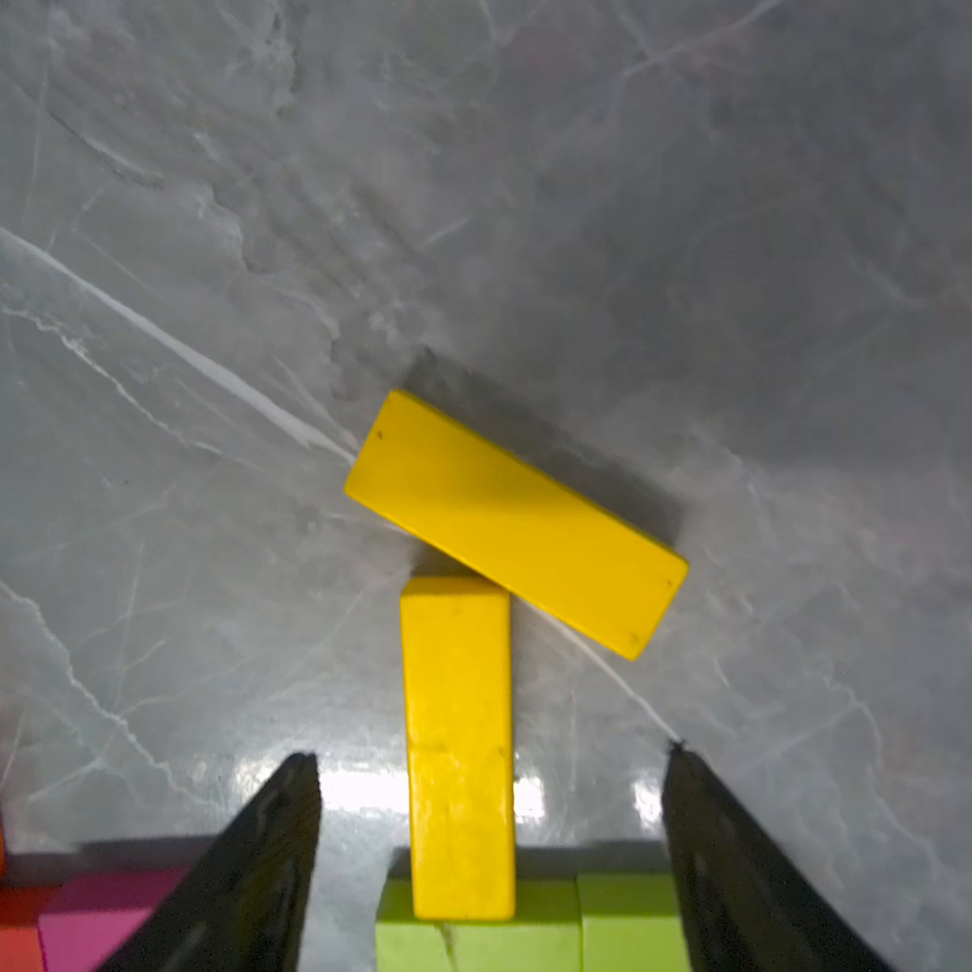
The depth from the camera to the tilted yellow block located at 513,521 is 5.8in.
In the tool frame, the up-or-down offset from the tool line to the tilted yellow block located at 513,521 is 0.5in up.
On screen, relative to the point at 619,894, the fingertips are higher.
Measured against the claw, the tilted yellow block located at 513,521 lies right.
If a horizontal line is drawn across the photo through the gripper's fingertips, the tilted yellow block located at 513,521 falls above it.
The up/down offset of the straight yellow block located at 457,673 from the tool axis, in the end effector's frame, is 1.0in down.
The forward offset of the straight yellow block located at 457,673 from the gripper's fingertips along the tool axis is 1.9in.
